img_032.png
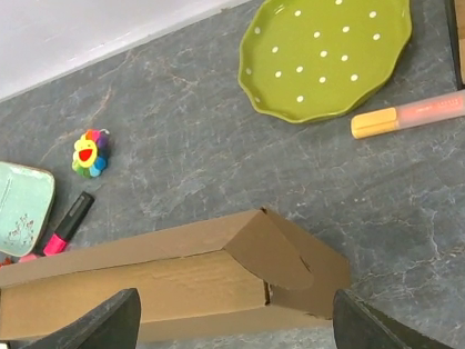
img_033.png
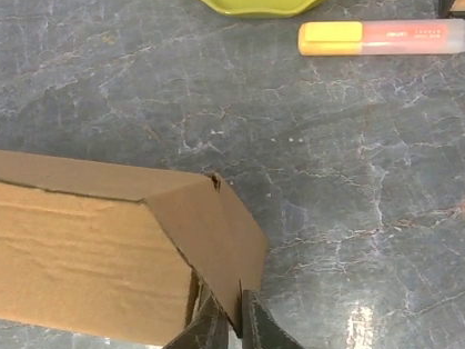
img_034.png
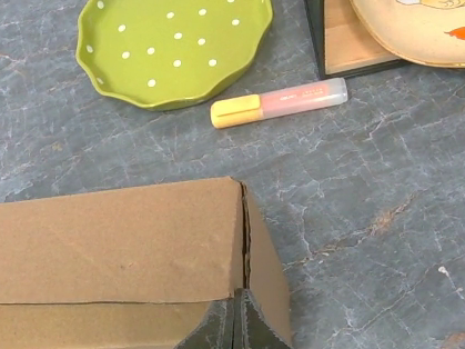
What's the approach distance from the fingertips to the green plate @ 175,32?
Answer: 34.4 centimetres
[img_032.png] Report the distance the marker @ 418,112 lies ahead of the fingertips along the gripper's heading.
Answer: 26.8 centimetres
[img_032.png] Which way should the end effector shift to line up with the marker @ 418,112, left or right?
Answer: Right
